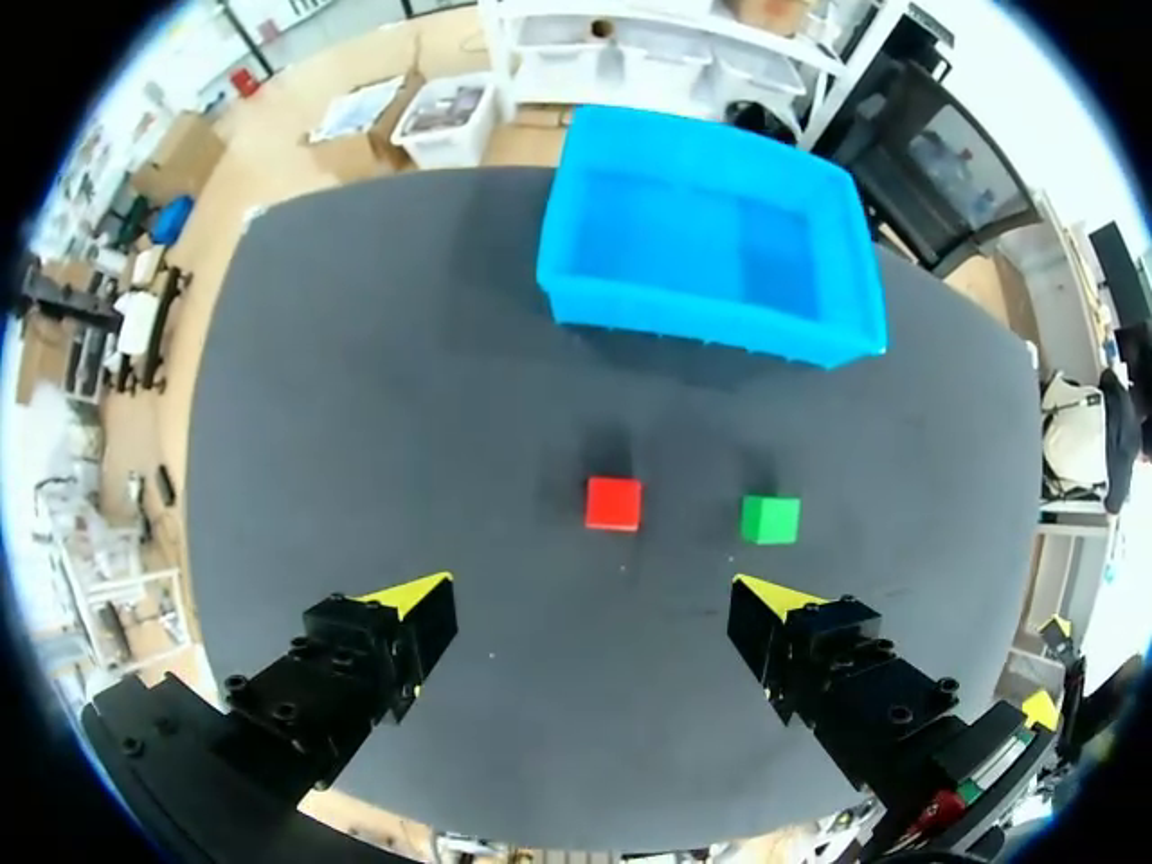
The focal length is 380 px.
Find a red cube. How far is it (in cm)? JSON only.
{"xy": [614, 495], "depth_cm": 22.1}
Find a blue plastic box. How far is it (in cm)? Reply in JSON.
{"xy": [693, 229], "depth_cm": 26.4}
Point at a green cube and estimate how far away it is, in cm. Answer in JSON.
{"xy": [769, 521], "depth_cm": 22.4}
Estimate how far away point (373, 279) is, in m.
0.251
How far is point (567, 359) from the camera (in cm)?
25.3
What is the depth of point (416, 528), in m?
0.240
